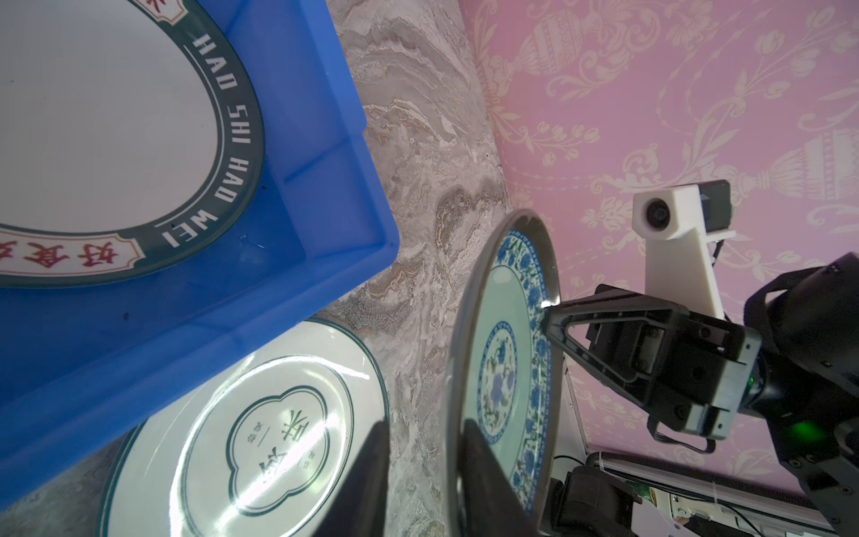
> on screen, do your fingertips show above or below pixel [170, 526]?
above
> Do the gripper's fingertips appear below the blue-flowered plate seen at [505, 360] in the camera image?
yes
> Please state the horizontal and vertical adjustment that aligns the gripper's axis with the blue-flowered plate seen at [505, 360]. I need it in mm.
right 42 mm, then down 22 mm
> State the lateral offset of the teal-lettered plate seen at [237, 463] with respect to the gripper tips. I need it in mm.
left 123 mm
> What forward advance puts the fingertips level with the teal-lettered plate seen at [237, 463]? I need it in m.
0.062 m
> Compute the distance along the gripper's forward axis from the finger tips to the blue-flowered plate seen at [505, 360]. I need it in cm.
5.4 cm
